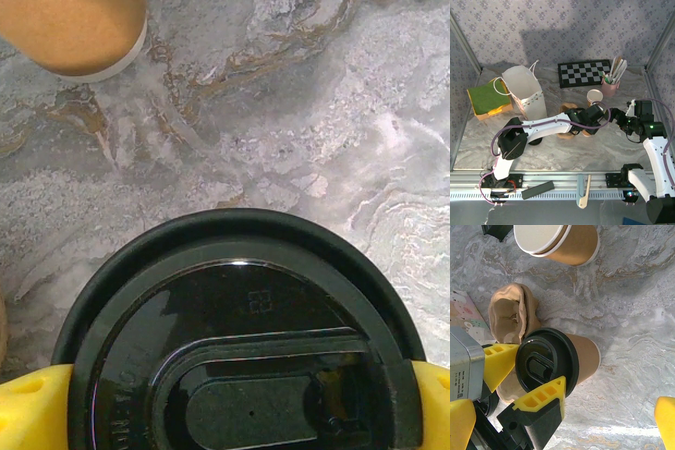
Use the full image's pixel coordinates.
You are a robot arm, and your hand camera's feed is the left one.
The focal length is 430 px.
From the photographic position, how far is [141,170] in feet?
0.69

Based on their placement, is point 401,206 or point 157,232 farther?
point 401,206

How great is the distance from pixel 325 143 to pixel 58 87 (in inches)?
5.44

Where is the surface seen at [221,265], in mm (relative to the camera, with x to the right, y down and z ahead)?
(-1, 8, 89)

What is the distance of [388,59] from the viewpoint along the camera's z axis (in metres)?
0.21

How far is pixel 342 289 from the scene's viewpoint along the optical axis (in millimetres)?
86

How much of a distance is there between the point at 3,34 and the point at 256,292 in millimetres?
154

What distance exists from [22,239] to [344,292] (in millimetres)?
174

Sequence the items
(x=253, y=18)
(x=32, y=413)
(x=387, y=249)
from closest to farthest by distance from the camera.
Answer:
1. (x=32, y=413)
2. (x=387, y=249)
3. (x=253, y=18)

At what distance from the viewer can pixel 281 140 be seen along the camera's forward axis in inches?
8.23

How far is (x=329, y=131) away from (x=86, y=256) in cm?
13.2

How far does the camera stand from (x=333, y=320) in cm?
8.7

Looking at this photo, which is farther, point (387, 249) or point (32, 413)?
point (387, 249)

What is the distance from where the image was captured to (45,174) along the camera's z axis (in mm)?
213

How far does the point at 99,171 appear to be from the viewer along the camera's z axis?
21.2 cm

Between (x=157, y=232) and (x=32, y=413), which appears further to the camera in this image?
(x=157, y=232)

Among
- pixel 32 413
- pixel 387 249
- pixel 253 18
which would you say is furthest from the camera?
pixel 253 18

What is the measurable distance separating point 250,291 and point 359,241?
0.411 ft

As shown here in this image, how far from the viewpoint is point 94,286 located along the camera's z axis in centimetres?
9.7

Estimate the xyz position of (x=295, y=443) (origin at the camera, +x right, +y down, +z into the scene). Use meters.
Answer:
(0.014, 0.043, 0.083)

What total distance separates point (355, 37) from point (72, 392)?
207 millimetres

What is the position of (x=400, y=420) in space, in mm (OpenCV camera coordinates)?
(33, 36, 78)

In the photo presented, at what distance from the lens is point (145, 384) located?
0.09 metres
